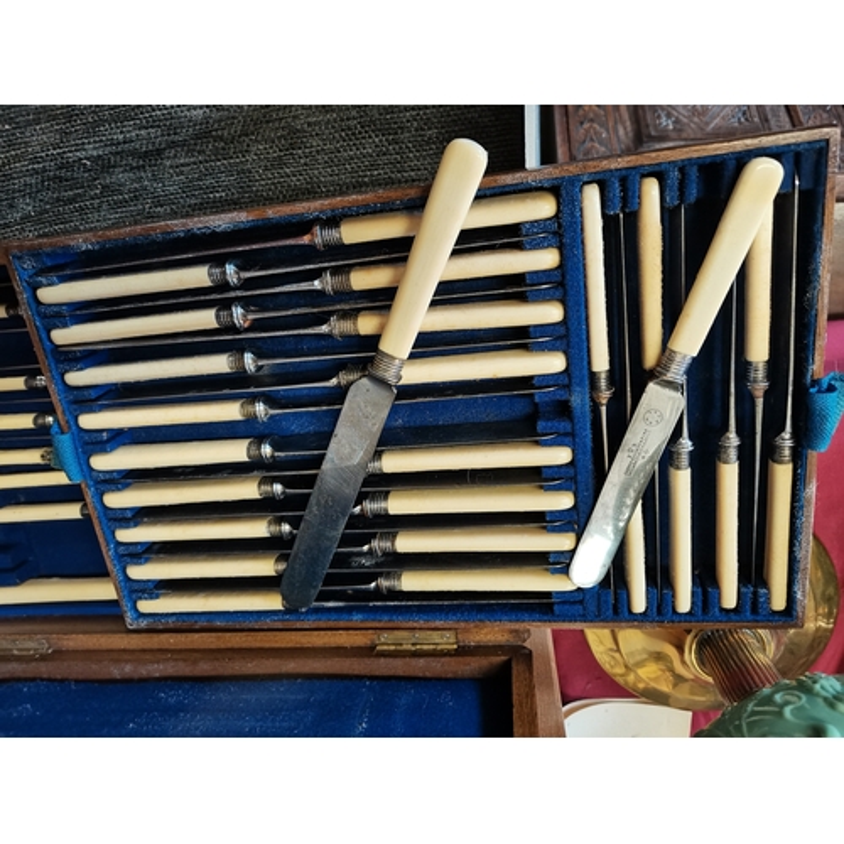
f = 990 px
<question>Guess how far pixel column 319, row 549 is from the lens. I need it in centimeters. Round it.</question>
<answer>52 centimeters</answer>
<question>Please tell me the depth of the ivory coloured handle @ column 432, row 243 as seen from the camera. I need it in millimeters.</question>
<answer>453 millimeters</answer>
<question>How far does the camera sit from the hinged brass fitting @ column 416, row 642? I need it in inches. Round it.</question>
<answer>22 inches</answer>
